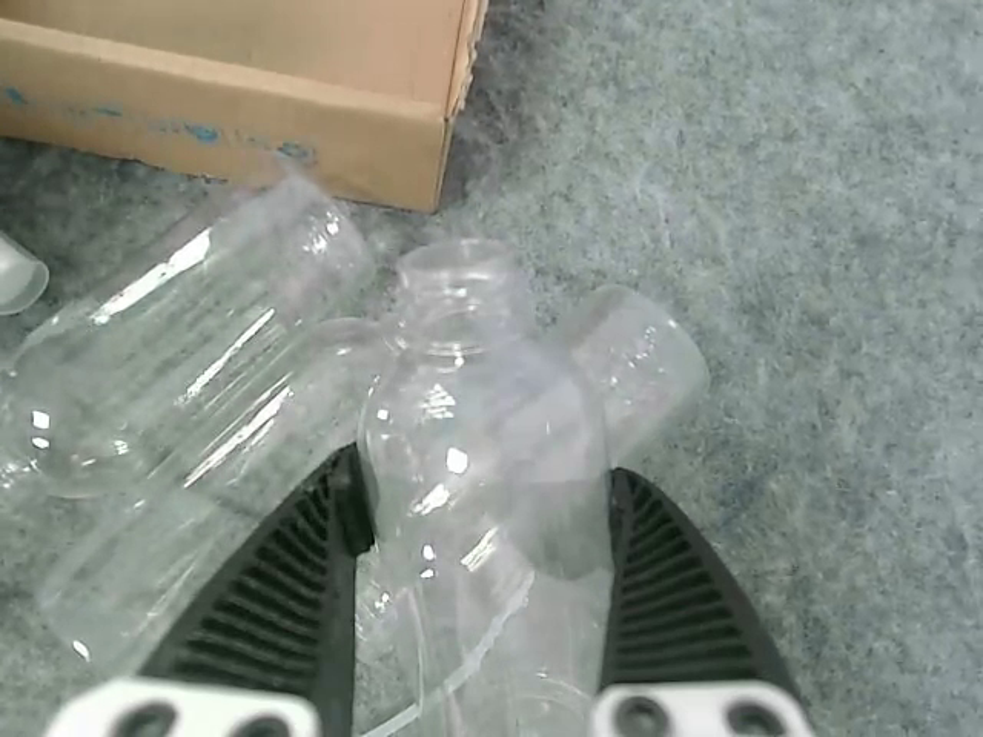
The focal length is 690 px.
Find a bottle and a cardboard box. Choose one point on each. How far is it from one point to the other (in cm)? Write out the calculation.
Bottle: at (483, 452), depth ~ 14.4 cm
Cardboard box: at (145, 100), depth ~ 17.0 cm
Gap across the image ~ 11.8 cm
Depth gap = 17.0 - 14.4 = 2.6 cm
Distance = sqrt(gap across the image**2 + depth gap**2) = sqrt(11.8**2 + 2.6**2) = 12.1 cm
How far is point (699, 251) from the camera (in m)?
0.22
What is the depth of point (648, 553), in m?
0.11
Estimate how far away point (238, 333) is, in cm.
19.9
